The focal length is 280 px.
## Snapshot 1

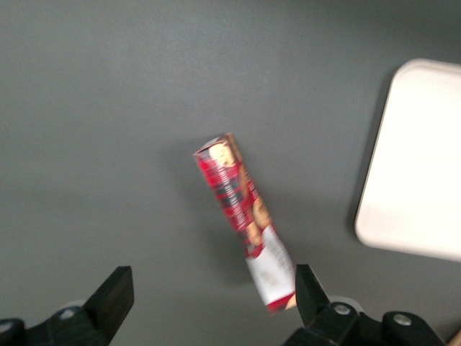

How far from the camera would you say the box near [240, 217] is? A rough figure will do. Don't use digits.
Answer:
thirty-four centimetres
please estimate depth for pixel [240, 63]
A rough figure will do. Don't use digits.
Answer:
thirty-eight centimetres
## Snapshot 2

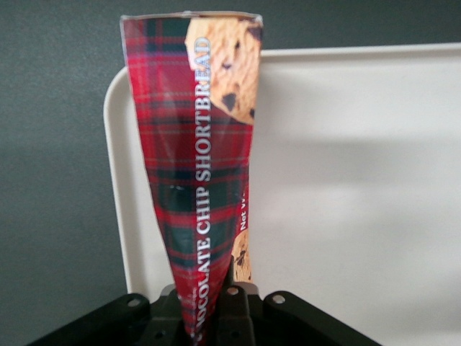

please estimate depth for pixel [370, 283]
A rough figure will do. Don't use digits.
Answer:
twenty centimetres
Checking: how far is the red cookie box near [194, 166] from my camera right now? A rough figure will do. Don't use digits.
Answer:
eight centimetres
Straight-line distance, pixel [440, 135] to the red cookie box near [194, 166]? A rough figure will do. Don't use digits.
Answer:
eighteen centimetres
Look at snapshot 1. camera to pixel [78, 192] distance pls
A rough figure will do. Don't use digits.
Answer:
forty-one centimetres
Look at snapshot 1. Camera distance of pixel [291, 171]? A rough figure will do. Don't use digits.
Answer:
forty-one centimetres
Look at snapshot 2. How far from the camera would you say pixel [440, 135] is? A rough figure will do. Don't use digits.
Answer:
eighteen centimetres
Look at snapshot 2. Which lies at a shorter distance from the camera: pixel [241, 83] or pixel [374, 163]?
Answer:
pixel [241, 83]
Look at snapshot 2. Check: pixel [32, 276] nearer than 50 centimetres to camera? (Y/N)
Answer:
Y
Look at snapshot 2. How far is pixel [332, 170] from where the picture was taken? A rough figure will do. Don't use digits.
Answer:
nineteen centimetres
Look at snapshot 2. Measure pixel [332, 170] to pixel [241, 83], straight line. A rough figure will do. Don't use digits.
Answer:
thirteen centimetres
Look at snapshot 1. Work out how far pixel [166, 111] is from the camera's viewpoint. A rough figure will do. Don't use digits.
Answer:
thirty-nine centimetres
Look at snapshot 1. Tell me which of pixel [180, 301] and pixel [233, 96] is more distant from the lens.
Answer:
pixel [180, 301]
